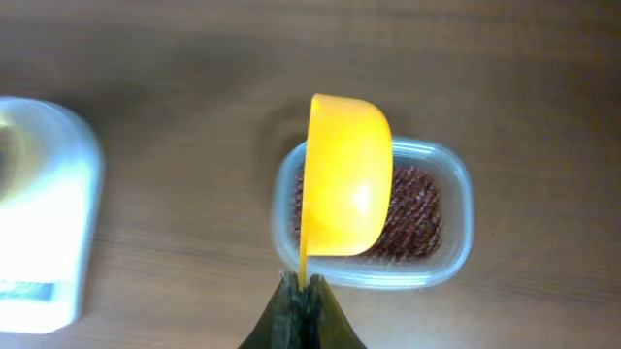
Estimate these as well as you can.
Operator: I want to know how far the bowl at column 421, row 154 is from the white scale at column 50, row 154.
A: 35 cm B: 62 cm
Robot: A: 35 cm
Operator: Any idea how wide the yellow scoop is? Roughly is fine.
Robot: 3 cm.
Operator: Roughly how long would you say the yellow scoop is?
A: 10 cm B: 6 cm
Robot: B: 6 cm
